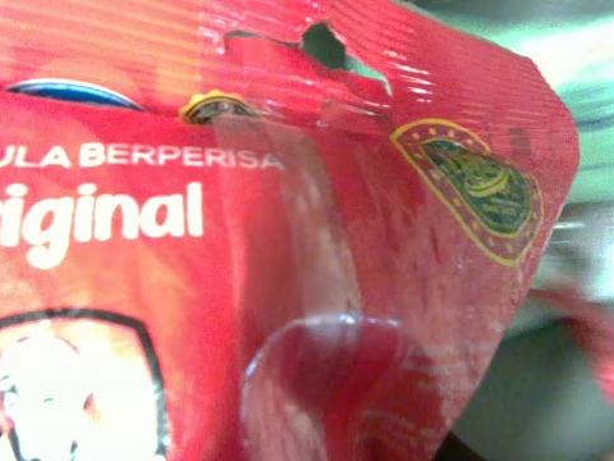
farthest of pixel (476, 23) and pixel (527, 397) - pixel (527, 397)
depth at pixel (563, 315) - 20.4 centimetres
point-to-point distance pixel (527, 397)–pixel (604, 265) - 7.3 centimetres
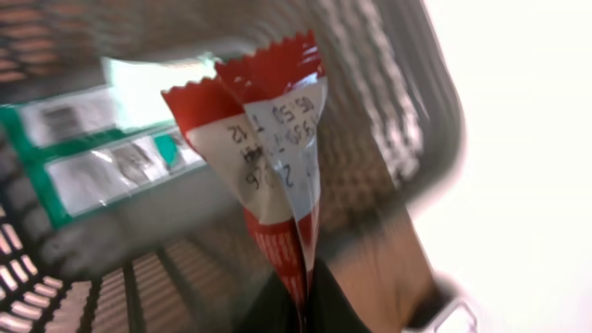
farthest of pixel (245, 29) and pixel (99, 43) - pixel (245, 29)
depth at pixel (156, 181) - 37.1 centimetres
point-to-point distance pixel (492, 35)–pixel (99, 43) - 47.9 centimetres
